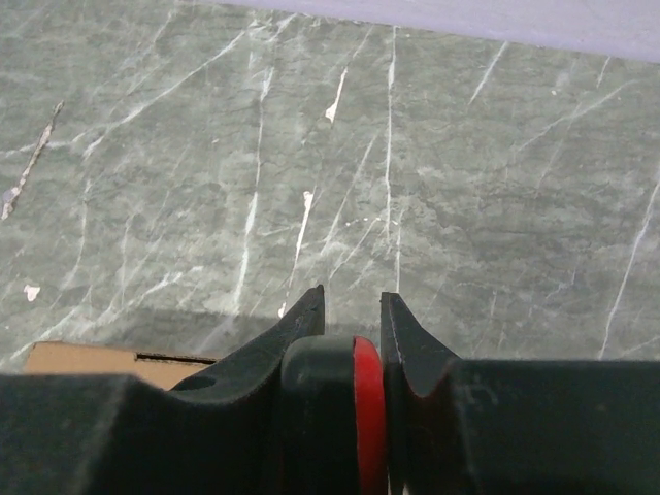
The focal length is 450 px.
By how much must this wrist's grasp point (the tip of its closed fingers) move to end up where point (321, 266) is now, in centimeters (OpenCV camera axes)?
(-1.4, -0.5, 16.5)

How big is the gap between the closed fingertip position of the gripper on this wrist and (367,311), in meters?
0.155

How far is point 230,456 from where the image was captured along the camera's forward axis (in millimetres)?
56

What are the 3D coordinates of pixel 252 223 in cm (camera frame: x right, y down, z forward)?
(-5.5, -1.8, 33.0)

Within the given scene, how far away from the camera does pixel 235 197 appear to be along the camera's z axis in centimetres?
33.8

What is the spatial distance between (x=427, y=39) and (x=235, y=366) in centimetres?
34.6

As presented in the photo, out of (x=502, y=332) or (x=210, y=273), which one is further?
(x=210, y=273)

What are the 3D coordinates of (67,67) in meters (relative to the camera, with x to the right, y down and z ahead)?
(-0.219, -0.151, 0.393)

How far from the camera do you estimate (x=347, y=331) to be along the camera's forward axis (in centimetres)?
29.9

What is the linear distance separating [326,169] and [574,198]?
0.595 ft

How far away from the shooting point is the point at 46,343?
31.9cm

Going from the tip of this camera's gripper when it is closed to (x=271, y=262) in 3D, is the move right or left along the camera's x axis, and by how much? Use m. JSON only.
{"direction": "left", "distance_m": 0.049}

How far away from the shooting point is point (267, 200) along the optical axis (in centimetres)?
33.4

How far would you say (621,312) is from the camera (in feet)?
0.911

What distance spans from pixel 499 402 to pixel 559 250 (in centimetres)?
30.1

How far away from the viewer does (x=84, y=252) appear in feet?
1.117

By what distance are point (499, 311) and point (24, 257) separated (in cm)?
34.1

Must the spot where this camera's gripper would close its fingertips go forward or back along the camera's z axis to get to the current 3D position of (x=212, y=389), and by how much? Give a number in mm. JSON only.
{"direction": "back", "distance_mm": 77}

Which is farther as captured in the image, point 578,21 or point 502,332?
point 578,21

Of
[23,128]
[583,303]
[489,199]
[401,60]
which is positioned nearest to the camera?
[583,303]

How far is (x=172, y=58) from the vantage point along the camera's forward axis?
1.255ft

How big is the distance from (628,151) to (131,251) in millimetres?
371

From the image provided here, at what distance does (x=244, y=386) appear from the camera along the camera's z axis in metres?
0.074

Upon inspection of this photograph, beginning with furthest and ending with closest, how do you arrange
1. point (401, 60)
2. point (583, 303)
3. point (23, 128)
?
point (23, 128) > point (401, 60) > point (583, 303)

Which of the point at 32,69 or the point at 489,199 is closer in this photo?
the point at 489,199

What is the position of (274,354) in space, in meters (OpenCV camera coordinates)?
(-0.011, 0.022, 0.092)

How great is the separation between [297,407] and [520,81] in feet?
1.120
